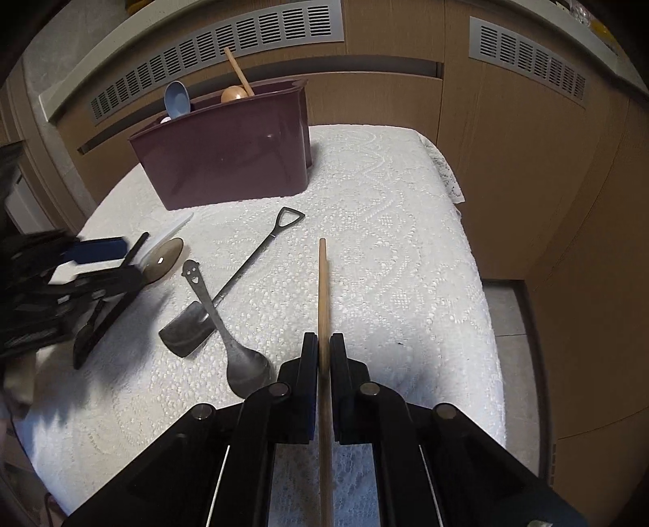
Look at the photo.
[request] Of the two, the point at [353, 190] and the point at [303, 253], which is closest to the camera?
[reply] the point at [303, 253]
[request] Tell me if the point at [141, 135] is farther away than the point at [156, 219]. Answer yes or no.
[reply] no
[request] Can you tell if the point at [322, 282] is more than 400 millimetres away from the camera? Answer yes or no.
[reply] no
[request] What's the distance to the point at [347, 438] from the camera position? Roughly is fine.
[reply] 62 millimetres
